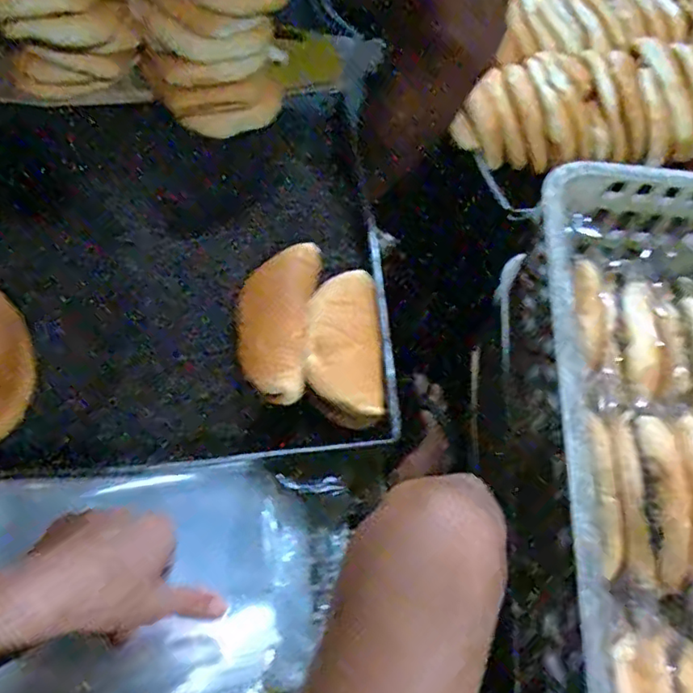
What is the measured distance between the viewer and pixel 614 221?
1.888 feet

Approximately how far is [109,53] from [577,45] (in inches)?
24.40

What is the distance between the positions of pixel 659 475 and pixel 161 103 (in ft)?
2.007

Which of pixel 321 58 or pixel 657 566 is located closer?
pixel 657 566

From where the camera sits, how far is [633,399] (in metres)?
0.527

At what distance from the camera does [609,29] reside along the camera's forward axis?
83.7cm

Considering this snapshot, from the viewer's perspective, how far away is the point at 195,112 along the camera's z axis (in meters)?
0.676

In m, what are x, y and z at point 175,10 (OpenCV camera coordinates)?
(-0.170, -0.333, 0.582)

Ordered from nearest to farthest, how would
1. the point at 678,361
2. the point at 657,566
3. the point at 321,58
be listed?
the point at 657,566
the point at 678,361
the point at 321,58

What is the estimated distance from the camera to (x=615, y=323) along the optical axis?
538mm

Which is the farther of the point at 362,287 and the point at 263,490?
the point at 362,287

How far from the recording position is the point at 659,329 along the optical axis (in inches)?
21.22

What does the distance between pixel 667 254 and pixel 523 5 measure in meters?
0.476

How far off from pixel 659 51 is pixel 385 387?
602 mm

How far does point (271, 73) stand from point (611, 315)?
1.566 feet

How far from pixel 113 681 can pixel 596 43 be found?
934 millimetres

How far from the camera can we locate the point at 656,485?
0.462m

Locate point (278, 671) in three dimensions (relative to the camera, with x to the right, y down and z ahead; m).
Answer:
(-0.050, 0.238, 0.430)

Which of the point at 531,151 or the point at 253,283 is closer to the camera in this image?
the point at 253,283

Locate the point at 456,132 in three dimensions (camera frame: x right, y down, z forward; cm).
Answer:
(13.1, -25.6, 69.9)

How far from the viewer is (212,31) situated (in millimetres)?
616

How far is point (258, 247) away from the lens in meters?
0.633

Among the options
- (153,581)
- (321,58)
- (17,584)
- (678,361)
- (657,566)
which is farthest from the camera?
(321,58)
